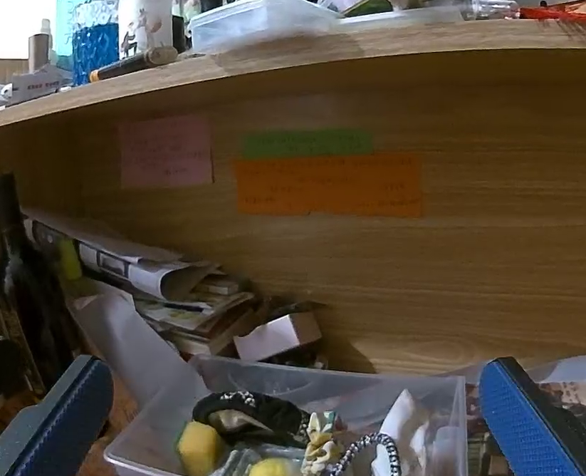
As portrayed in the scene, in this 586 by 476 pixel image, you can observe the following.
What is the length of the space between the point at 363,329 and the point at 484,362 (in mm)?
144

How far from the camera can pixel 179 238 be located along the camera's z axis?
1.831ft

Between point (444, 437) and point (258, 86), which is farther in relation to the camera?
point (444, 437)

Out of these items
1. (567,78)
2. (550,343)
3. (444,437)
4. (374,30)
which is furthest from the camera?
(550,343)

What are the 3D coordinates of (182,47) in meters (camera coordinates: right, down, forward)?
(-0.084, -0.145, 0.305)

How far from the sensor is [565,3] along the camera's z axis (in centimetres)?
18.3

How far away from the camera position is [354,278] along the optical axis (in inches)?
18.87

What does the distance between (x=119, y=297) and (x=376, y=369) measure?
0.988 feet

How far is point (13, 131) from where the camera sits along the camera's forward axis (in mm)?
468

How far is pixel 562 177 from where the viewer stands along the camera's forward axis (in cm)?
36.5

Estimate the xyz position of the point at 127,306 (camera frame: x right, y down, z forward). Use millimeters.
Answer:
(-173, 71, 433)

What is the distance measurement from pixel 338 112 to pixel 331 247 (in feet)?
0.479

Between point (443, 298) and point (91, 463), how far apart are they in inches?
15.94

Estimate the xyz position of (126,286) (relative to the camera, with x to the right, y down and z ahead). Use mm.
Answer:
(-181, 52, 451)

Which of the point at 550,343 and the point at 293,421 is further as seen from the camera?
the point at 550,343

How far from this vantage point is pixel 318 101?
0.441 m

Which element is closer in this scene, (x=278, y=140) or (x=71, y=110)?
(x=71, y=110)

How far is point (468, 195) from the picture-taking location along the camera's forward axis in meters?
0.408

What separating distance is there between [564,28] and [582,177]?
9.83 inches

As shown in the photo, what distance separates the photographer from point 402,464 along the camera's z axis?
0.256m

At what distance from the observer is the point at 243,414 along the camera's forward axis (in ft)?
1.081

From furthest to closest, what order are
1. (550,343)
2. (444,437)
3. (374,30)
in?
(550,343)
(444,437)
(374,30)

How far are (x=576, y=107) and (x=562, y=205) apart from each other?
0.320 ft
